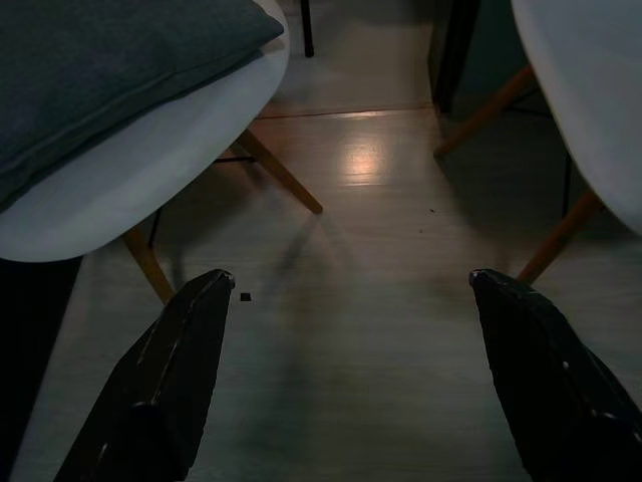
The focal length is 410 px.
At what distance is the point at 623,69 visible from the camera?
1.384 feet

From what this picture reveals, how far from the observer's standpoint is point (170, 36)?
0.402 metres

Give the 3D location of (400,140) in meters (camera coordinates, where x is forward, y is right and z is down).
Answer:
(0.952, 0.180, -0.237)

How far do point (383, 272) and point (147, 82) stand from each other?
567 millimetres

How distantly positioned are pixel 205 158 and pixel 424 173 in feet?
1.912

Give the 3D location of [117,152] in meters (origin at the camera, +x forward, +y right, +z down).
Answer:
(0.452, -0.228, -0.099)

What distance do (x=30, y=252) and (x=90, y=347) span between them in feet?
1.581

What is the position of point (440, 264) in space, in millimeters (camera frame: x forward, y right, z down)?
(831, 239, 47)

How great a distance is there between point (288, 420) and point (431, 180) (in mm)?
579

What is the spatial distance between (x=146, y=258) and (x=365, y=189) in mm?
478

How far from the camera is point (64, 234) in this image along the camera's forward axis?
0.431 m

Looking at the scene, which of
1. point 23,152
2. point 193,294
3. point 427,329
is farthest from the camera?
point 427,329

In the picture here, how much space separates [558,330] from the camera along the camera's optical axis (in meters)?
0.077

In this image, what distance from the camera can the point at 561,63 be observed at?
0.419 meters

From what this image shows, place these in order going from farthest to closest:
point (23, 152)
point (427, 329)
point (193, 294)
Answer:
point (427, 329) → point (23, 152) → point (193, 294)

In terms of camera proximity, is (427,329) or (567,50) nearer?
(567,50)

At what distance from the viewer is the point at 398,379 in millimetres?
784

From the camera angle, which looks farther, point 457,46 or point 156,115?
point 457,46

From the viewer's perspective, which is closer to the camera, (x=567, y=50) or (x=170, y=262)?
(x=567, y=50)

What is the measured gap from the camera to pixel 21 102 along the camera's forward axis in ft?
1.256

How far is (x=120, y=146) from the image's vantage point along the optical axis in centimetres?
45.4

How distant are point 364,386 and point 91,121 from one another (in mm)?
632

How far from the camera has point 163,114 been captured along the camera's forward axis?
458 mm
